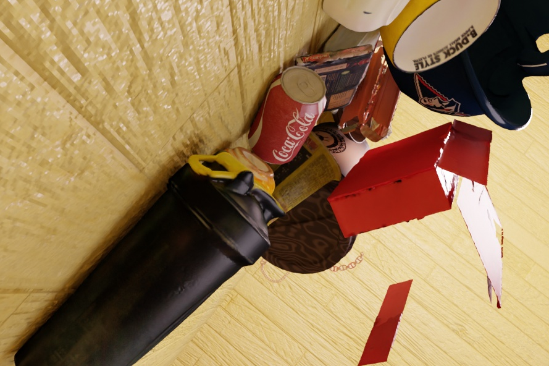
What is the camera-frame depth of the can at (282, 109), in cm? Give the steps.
Opposite edges: (313, 70), (261, 160)
Physical size across the line of sight ≈ 9.8 cm
Apparent size = √((313 - 261)² + (160 - 70)²) = 104 px
Focal length ≈ 570 px
Distance = focal length · physical size / apparent size = 570 · 9.8 / 104 = 53.7 cm
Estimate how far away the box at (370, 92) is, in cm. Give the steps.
Opposite edges: (383, 47), (339, 125)
Physical size across the line of sight ≈ 13.1 cm
Apparent size = √((383 - 339)² + (125 - 47)²) = 90 px
Distance = focal length · physical size / apparent size = 570 · 13.1 / 90 = 83.0 cm
